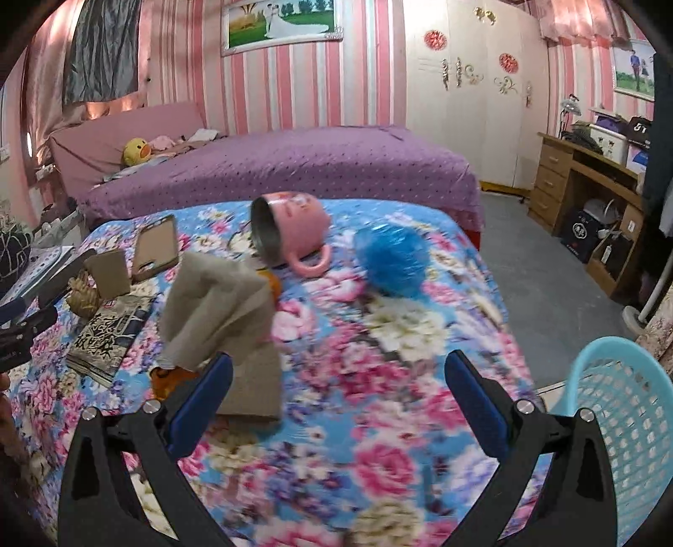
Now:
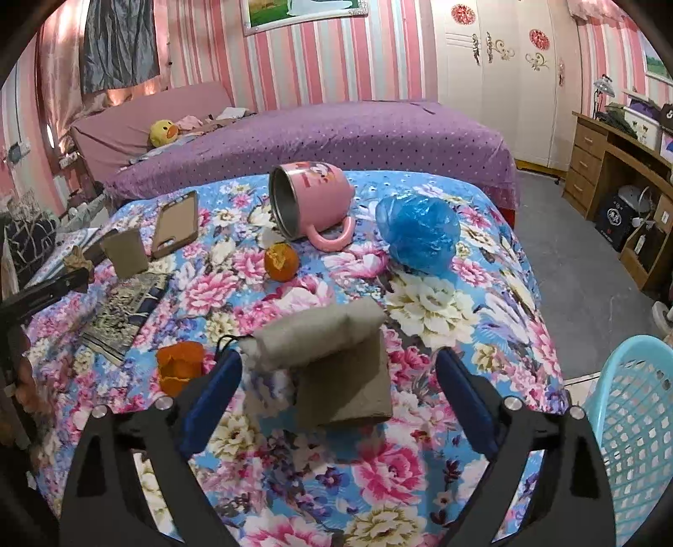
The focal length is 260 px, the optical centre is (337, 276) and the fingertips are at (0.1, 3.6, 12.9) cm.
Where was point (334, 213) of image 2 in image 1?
[313, 241]
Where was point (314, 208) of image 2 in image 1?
[295, 236]
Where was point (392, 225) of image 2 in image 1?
[369, 253]
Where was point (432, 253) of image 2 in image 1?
[405, 277]
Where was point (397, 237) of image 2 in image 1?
[373, 264]
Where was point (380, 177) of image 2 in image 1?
[352, 206]
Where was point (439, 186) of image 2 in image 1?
[409, 214]
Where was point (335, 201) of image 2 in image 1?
[314, 230]
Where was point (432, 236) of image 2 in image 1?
[405, 262]
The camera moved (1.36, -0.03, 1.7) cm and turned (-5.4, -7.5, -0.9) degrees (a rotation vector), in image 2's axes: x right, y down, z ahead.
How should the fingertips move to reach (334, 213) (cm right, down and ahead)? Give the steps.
Same point in image 1: (313, 241)
Lens distortion: small
Corrected for the turn = (313, 241) rotated by (5.4, 7.5, 0.9) degrees = (348, 216)
Parallax in x = 348 - 334 = 14 px
Pixels from centre = 348 - 337 = 11 px
Depth = (focal length · move right - pixels from centre · move ahead) / parallax = (260 · 1.36 - 11 · 1.7) / 14 = (353.6 - 18.7) / 14 = 334.9 / 14 = 23.9 cm
Right of the camera = (x - centre x) · depth / focal length = (334 - 337) · 23.9 / 260 = -0.3 cm
Down from the camera = (y - centre y) · depth / focal length = (213 - 276) · 23.9 / 260 = -5.8 cm
Offset = (right, down, depth) - fingertips = (-0.3, -5.8, 23.9) - (0.1, 3.6, 12.9) = (-0.4, -9.4, 11.0) cm
Would the fingertips close on that exact spot? no
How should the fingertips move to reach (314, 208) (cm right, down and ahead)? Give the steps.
Same point in image 1: (295, 236)
Lens distortion: small
Corrected for the turn = (295, 236) rotated by (5.4, 7.5, 0.9) degrees = (330, 211)
Parallax in x = 330 - 314 = 16 px
Pixels from centre = 330 - 337 = -7 px
Depth = (focal length · move right - pixels from centre · move ahead) / parallax = (260 · 1.36 - (-7) · 1.7) / 16 = (353.6 - (-11.9)) / 16 = 365.5 / 16 = 22.8 cm
Right of the camera = (x - centre x) · depth / focal length = (314 - 337) · 22.8 / 260 = -2.0 cm
Down from the camera = (y - centre y) · depth / focal length = (208 - 276) · 22.8 / 260 = -6.0 cm
Offset = (right, down, depth) - fingertips = (-2.0, -6.0, 22.8) - (0.1, 3.6, 12.9) = (-2.1, -9.6, 9.9) cm
Would the fingertips close on that exact spot? no
